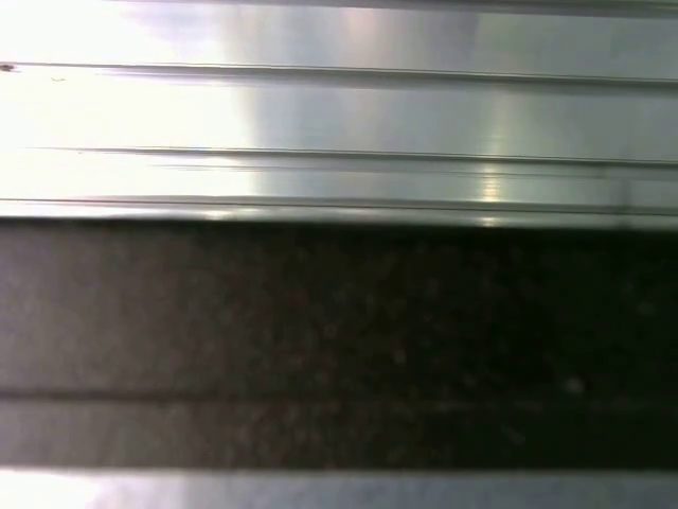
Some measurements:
| distance camera to the point at (302, 116) | 7.8 inches. |
| distance from camera to the point at (128, 155) | 7.8 inches. |
| distance the point at (501, 195) to the point at (94, 87) | 7.9 inches. |
| distance from camera to the point at (501, 195) | 8.0 inches. |
| the point at (94, 87) depth value | 7.7 inches. |
| the point at (342, 62) distance to camera | 7.7 inches. |
